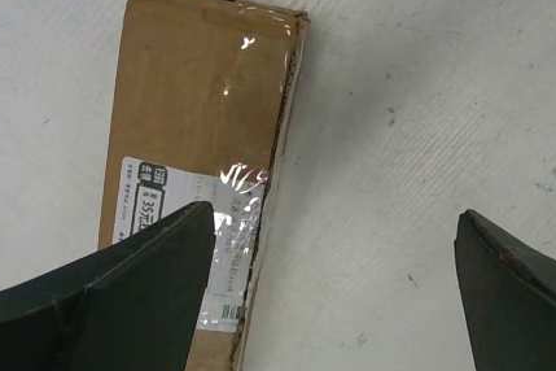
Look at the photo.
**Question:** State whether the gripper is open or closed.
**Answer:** The gripper is open.

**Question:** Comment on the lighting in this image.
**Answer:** The lighting is somewhat dim, with bright glare reflecting off the clear tape on the box.

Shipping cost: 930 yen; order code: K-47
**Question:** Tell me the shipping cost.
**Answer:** The shipping cost is 930 yen.

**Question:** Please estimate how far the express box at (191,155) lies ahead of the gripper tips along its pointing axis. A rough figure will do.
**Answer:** approx. 6 centimetres

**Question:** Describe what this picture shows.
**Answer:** A brown cardboard box with a white printed label and shiny clear tape lies on a scuffed whitish surface, with two dark gripper fingers reaching in from the bottom corners.

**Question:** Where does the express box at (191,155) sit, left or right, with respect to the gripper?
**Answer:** left

